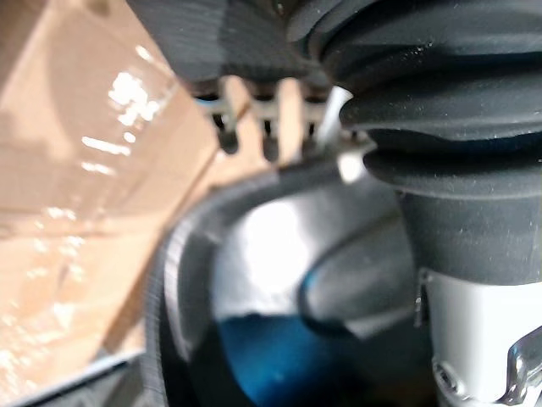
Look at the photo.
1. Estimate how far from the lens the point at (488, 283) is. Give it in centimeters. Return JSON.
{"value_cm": 6.2}
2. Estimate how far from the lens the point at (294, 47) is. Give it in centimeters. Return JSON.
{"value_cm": 6.9}
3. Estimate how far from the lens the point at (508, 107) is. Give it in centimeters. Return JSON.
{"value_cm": 4.5}
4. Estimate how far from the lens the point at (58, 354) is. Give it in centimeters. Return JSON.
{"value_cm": 28.3}
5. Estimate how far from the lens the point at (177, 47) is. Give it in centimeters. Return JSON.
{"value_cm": 8.4}
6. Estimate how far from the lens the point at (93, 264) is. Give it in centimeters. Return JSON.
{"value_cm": 25.0}
